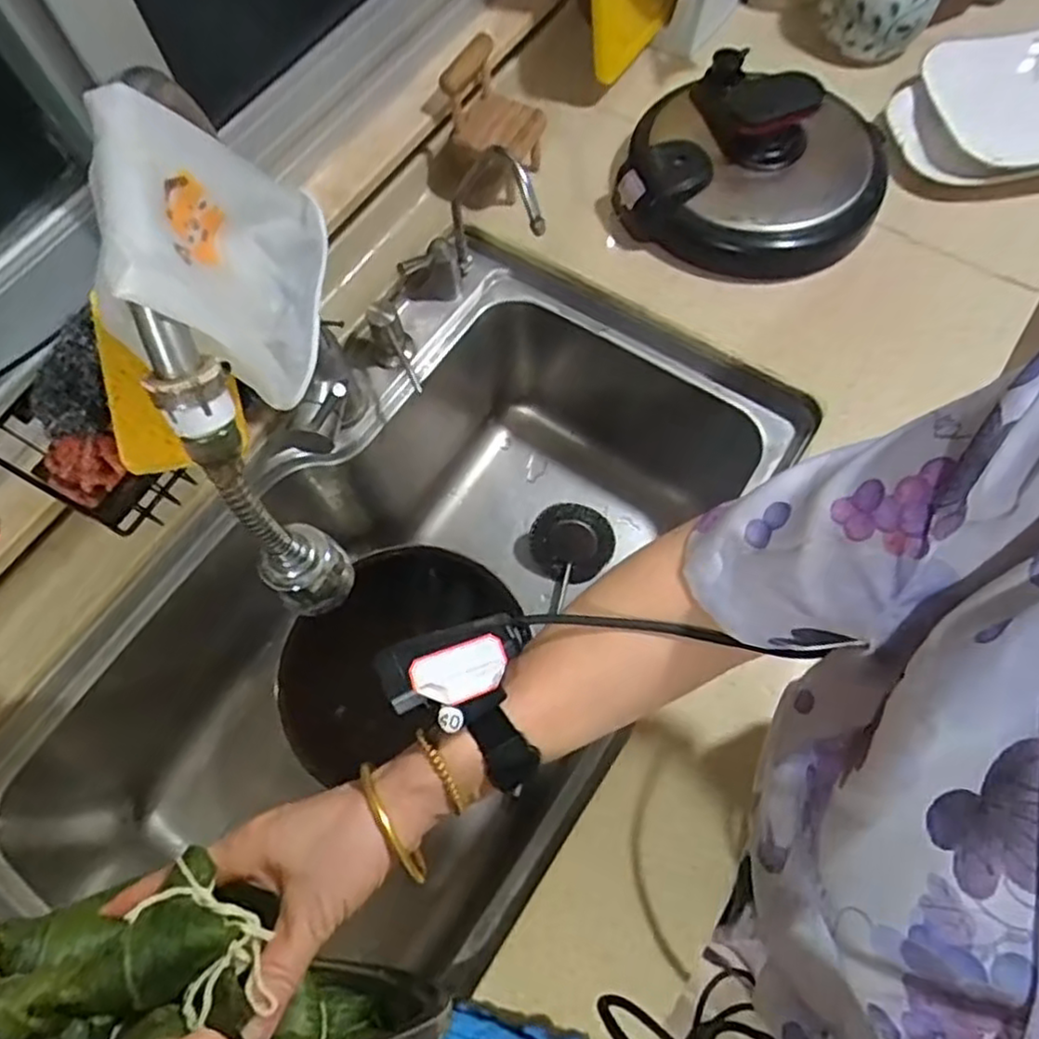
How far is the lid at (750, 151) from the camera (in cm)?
68.1
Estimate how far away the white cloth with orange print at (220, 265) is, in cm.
32.9
